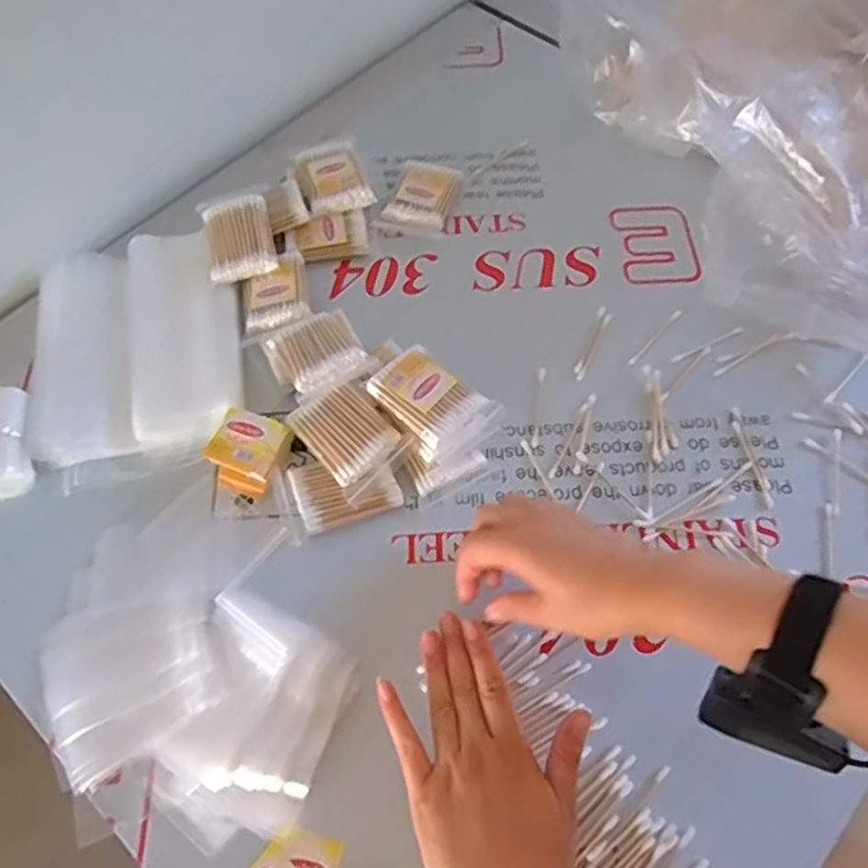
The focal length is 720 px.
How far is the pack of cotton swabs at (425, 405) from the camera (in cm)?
53.4
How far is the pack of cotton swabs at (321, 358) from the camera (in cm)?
56.3
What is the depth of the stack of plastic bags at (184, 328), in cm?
59.6
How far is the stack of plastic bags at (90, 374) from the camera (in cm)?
58.0
